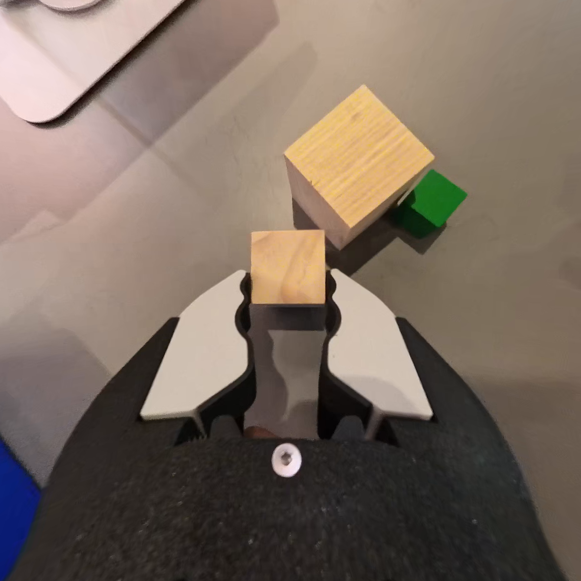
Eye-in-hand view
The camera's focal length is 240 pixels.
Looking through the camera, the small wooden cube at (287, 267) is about 127 millimetres away.
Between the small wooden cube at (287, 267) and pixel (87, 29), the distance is 248 millimetres.
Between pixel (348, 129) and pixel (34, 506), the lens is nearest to pixel (348, 129).
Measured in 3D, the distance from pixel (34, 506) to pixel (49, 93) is 290 millimetres.
